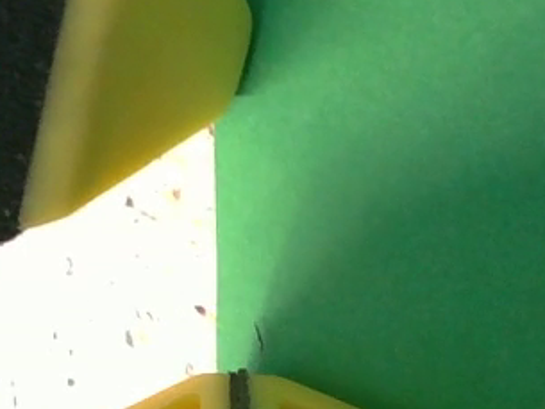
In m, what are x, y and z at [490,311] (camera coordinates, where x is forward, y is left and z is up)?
(0.079, -0.024, -0.012)

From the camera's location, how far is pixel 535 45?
0.235 feet

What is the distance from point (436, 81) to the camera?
78 mm

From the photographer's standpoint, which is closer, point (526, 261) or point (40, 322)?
point (526, 261)

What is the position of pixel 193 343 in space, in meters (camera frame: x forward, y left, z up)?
(0.107, 0.012, -0.021)

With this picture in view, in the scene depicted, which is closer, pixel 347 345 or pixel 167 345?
pixel 347 345

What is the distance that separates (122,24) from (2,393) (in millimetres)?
104

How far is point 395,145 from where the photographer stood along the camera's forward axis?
0.082m

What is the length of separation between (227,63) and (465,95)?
1.13 inches

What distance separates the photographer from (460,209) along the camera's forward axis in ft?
0.259

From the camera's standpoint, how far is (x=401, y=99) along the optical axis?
81mm

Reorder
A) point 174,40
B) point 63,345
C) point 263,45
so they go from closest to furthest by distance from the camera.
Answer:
1. point 174,40
2. point 263,45
3. point 63,345

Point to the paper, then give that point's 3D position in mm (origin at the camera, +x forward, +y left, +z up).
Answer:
(499, 131), at (75, -24, 8)

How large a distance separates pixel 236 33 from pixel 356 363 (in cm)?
4.4

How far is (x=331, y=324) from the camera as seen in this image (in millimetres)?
90

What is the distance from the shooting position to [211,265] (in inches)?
4.06

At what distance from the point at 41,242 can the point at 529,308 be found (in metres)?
0.084

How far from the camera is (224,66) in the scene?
0.279 ft
